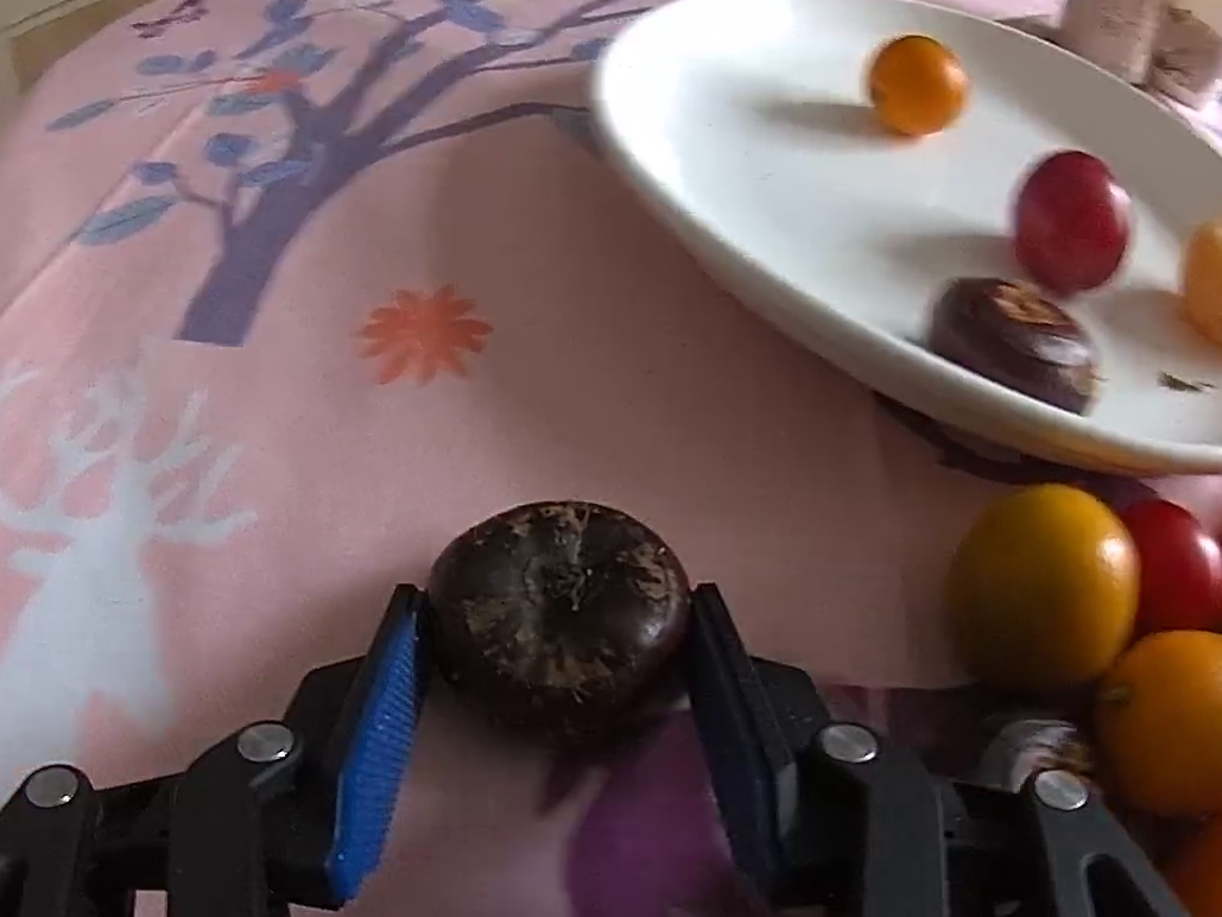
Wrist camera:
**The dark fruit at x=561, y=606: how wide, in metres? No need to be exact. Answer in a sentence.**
To grasp the dark fruit at x=561, y=606, the gripper must open about 0.04 m.

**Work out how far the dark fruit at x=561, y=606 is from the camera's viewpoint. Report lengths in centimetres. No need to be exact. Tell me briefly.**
The dark fruit at x=561, y=606 sits 10 cm from the camera.

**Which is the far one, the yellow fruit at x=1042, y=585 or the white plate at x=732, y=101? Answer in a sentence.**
Out of the yellow fruit at x=1042, y=585 and the white plate at x=732, y=101, the one further from the camera is the white plate.

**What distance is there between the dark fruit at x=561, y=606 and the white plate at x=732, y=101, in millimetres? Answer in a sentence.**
The distance separating the dark fruit at x=561, y=606 and the white plate at x=732, y=101 is roughly 196 mm.

